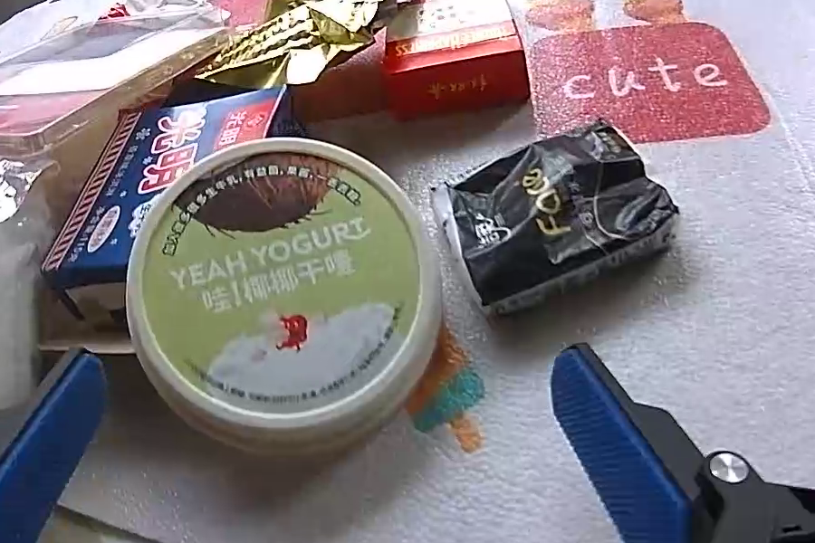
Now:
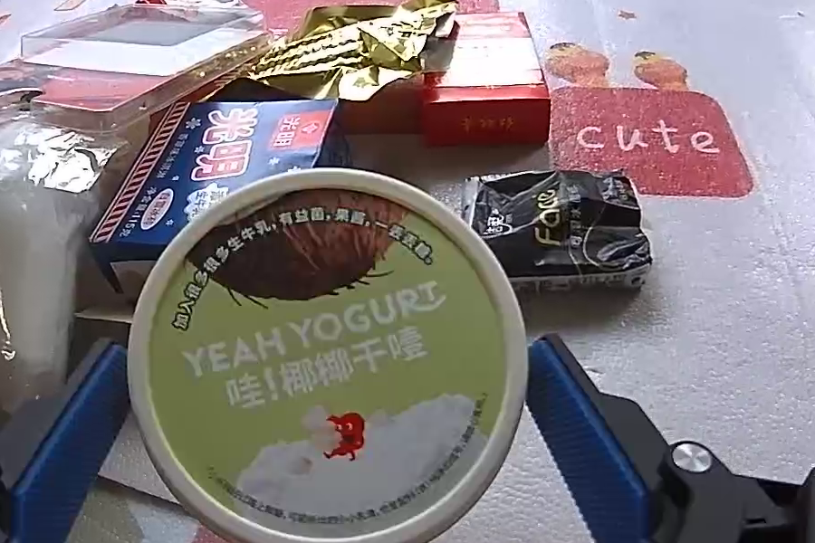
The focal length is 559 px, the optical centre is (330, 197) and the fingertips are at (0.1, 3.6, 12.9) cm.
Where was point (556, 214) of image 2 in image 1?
[553, 195]
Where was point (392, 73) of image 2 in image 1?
[342, 48]
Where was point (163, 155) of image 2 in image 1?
[113, 171]
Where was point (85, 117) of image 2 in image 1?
[16, 142]
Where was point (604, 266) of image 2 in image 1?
[629, 236]
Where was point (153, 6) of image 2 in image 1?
[115, 20]
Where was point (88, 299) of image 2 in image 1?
[49, 329]
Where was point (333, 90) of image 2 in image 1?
[281, 77]
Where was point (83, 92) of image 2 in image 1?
[21, 118]
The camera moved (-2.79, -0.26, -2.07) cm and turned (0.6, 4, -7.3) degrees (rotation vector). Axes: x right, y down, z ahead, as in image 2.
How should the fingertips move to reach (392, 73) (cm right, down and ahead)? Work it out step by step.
In image 1: (342, 48)
Lens distortion: small
Corrected for the turn = (342, 48) rotated by (-0.6, -4, 7.3) degrees = (322, 55)
Shift in x = 322 - 392 = -70 px
Pixels from centre = 322 - 330 = -8 px
Depth = (focal length * move right - pixels from centre * move ahead) / shift = (559 * (-2.79) - (-8) * (-2.07)) / (-70) = (-1559.61 - 16.56) / (-70) = -1576.17 / (-70) = 22.5 cm
Right of the camera = (x - centre x) * depth / focal length = (392 - 330) * 22.5 / 559 = 2.5 cm
Down from the camera = (y - centre y) * depth / focal length = (73 - 197) * 22.5 / 559 = -5.0 cm
From the fingertips = (right, down, depth) - fingertips = (2.5, -5.0, 22.5) - (0.1, 3.6, 12.9) = (2.4, -8.6, 9.6) cm
Between the fingers? no
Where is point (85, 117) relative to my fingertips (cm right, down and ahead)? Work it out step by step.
In image 1: (16, 142)
Lens distortion: too large to triangulate
Estimated depth: about 18.0 cm
Right of the camera: about -8.5 cm
Down from the camera: about -2.8 cm
From the fingertips = (right, down, depth) - fingertips = (-8.5, -2.8, 18.0) - (0.1, 3.6, 12.9) = (-8.6, -6.4, 5.1) cm
Between the fingers? no
